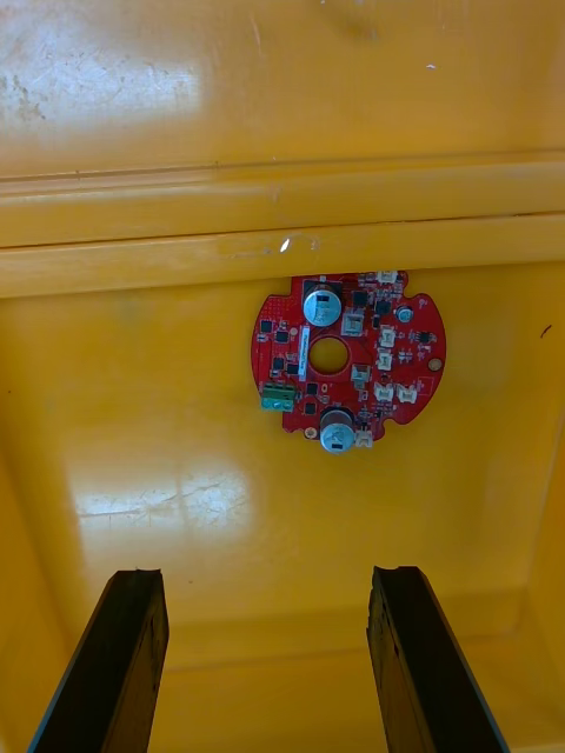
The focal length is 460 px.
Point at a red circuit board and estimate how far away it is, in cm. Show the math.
Pixel: (417, 361)
Endpoints: (251, 355), (445, 355)
Size in pixels = 445 - 251 = 194 px
Actual size ≈ 9.3 cm
Distance from the camera = focal length · actual size / size in pixels = 460 · 9.3 / 194 = 22.1 cm
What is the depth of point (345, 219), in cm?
14.4
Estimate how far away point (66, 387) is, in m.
0.226
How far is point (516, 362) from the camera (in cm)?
23.7
